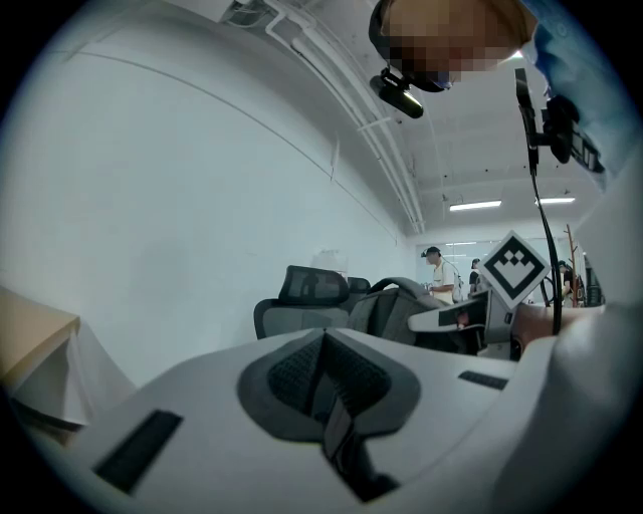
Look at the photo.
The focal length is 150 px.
**I'd like to know which is nearer the camera: the spot at (x=255, y=249) or the spot at (x=376, y=191).**
The spot at (x=255, y=249)

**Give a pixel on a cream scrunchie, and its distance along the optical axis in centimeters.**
No cream scrunchie in view

